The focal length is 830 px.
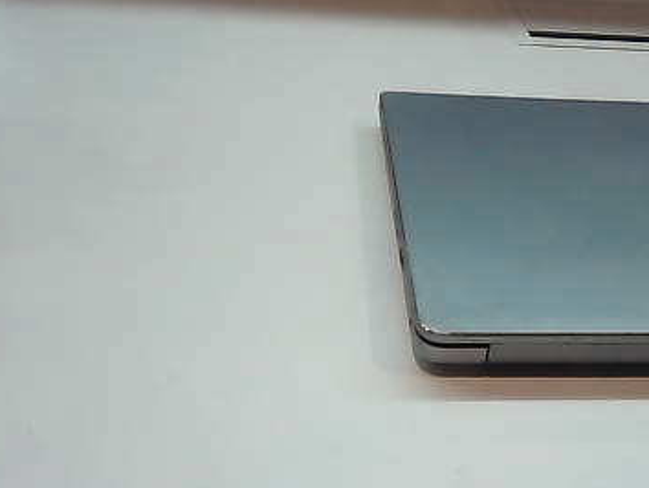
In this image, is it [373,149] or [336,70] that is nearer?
[373,149]

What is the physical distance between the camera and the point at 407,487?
26.5cm

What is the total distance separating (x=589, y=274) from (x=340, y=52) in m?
0.308

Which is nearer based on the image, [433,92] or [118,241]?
[118,241]

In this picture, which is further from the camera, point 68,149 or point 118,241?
point 68,149

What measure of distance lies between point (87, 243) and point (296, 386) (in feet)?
0.429

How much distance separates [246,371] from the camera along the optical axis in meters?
0.312

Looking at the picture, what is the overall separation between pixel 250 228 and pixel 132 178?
0.241 ft

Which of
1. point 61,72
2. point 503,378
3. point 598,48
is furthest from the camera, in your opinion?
point 598,48

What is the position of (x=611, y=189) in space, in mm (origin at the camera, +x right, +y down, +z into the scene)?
(140, -27, 396)

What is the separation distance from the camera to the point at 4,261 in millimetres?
370

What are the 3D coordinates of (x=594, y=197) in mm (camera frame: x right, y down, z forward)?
(129, -23, 390)

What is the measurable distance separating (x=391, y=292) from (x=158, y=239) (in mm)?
109

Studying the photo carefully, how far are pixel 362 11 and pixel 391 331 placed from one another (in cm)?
39.4

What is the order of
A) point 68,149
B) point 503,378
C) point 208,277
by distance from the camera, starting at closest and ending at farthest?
point 503,378 < point 208,277 < point 68,149

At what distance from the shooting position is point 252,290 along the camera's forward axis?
0.355 meters

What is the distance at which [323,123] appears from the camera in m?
0.494

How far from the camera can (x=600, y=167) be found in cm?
41.7

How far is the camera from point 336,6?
67.3 centimetres

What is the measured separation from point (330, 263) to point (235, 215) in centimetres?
5.9

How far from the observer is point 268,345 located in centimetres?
32.5

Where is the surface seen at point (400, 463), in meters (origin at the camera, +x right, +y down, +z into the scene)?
(0.025, 0.073, 0.274)

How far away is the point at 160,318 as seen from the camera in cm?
33.9
